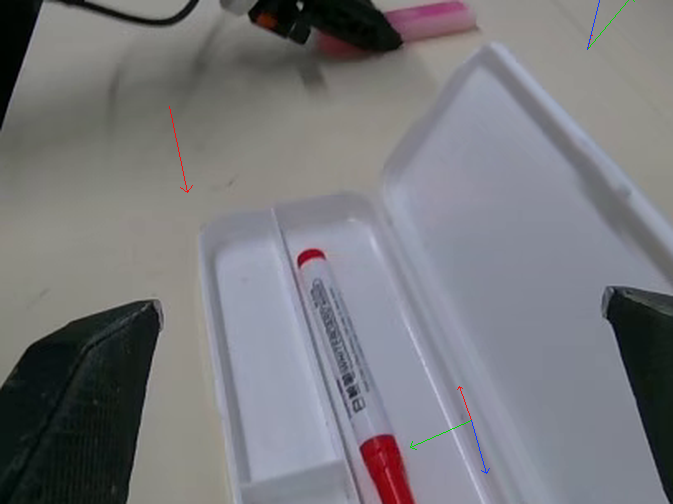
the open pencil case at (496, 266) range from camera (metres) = 0.243
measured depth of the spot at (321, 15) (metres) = 0.393
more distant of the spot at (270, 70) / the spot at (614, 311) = spot at (270, 70)
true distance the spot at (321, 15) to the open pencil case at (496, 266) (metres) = 0.222
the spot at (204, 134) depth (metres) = 0.369
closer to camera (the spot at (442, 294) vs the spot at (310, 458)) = spot at (310, 458)
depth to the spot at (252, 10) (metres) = 0.384
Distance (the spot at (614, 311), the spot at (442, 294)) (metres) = 0.163
